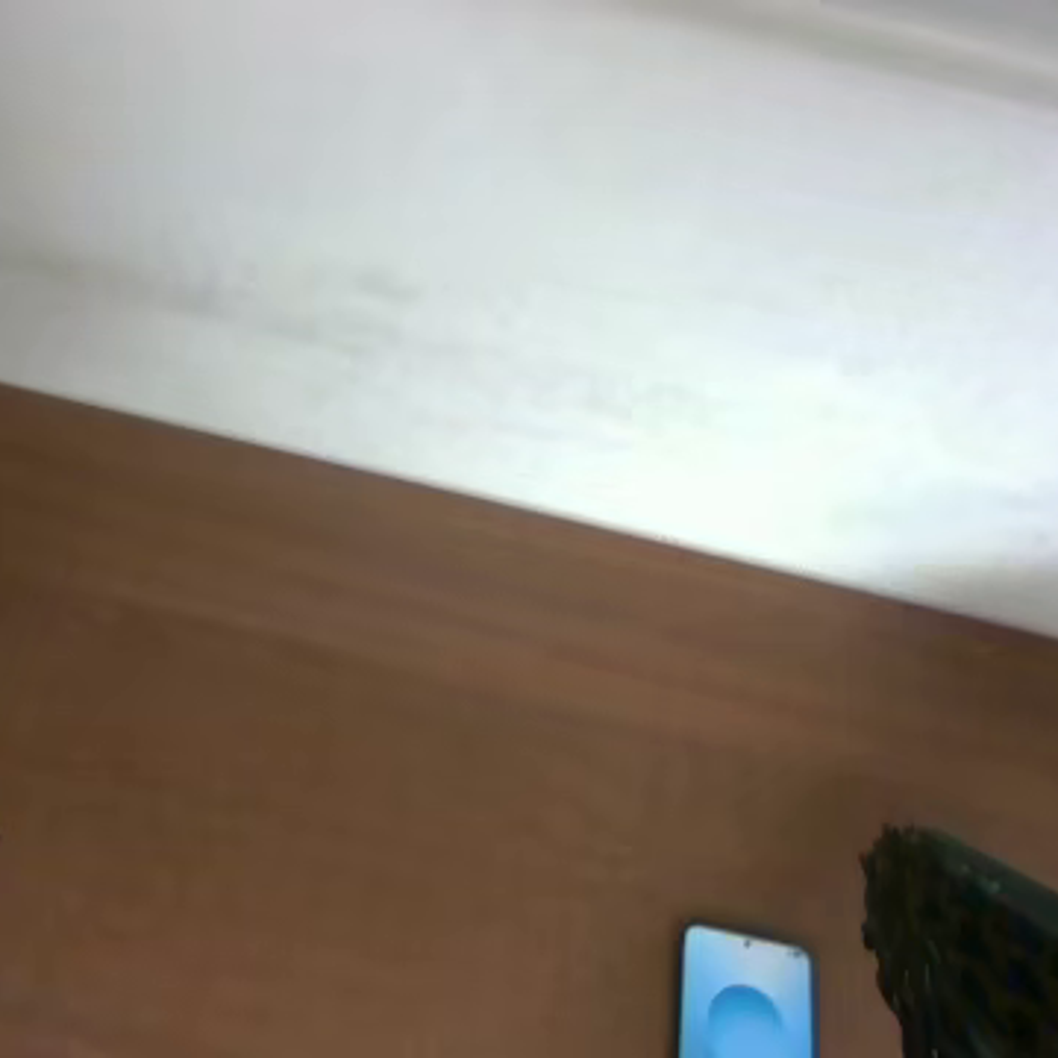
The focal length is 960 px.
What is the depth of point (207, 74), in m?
0.486
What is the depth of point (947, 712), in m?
0.657
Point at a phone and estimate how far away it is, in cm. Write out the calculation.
Pixel: (747, 980)
Edge pixels: (683, 991), (812, 991)
Size in the image = 812 - 683 = 129 px
Real size ≈ 7.4 cm
Distance = focal length · real size / size in the image = 960 · 7.4 / 129 = 55.1 cm
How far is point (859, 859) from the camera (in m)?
0.585
